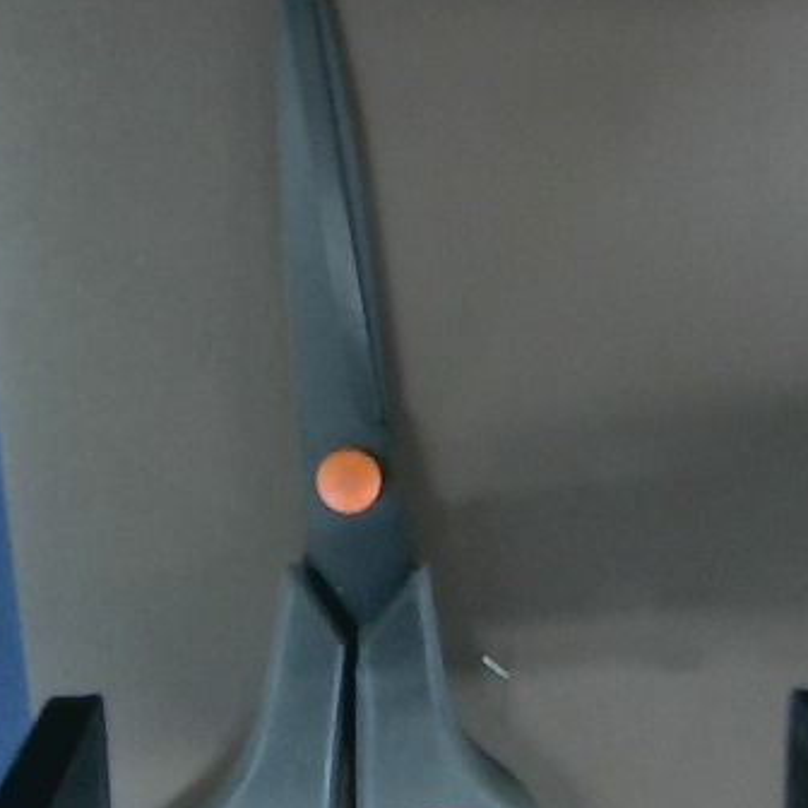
How far apart sideways are the gripper tips and the scissors at x=359, y=761, and in what direction? (in mm) Tell me briefly.
Roughly 11 mm left.
How far should I advance the hand so its fingertips are level with the scissors at x=359, y=761? (in mm) Tell me briefly.
About 18 mm.
Give the vertical distance between the gripper's pointing direction and the scissors at x=359, y=761 in the hand-mounted camera view. (in mm) Answer in a sentence.
Offset is 16 mm down.
